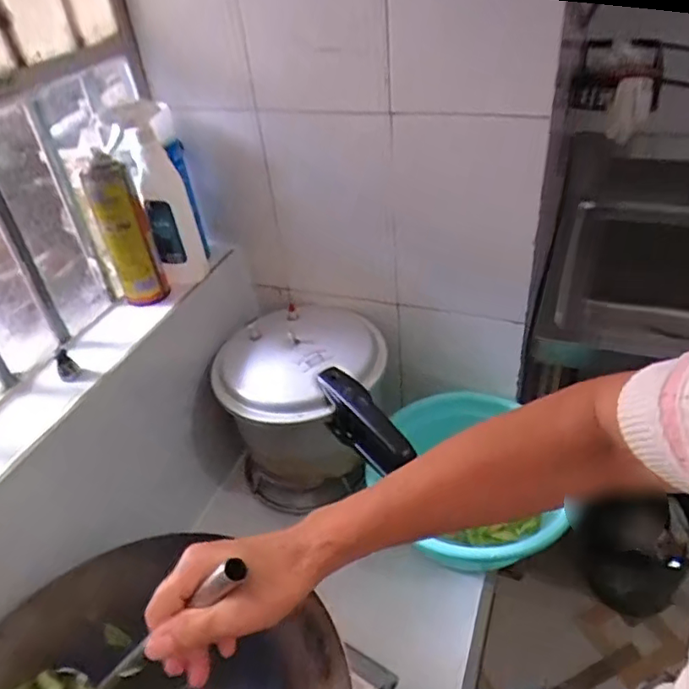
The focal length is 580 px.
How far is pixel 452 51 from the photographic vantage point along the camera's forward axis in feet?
1.966

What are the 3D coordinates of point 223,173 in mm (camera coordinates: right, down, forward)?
(-197, -278, 950)

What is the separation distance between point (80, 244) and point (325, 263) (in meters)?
0.400

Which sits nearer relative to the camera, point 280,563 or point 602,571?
point 280,563

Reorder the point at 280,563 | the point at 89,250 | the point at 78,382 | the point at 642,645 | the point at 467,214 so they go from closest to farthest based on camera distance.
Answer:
the point at 280,563 → the point at 78,382 → the point at 89,250 → the point at 467,214 → the point at 642,645

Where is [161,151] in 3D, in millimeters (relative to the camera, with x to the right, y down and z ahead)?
(-255, -270, 817)

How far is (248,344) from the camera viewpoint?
0.903m

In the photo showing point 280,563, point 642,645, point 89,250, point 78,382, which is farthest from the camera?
point 642,645

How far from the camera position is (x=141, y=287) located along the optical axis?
866 millimetres

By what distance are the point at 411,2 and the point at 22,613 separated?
0.770 metres

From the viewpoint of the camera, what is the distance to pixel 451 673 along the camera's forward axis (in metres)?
0.916

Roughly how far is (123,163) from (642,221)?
3.501 ft

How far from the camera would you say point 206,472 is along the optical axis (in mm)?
972

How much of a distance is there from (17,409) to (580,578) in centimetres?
121.0

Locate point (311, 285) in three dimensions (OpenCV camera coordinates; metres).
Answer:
(-0.057, -0.102, 1.005)

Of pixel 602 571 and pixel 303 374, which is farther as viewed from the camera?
pixel 602 571

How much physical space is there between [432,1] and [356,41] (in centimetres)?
24.0

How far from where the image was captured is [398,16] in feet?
2.231

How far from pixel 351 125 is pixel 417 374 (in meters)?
0.427

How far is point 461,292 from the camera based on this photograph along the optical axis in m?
1.318

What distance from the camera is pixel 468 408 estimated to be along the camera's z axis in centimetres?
95.5

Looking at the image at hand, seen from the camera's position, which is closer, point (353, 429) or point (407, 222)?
point (353, 429)

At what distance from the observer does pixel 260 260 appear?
0.999 metres
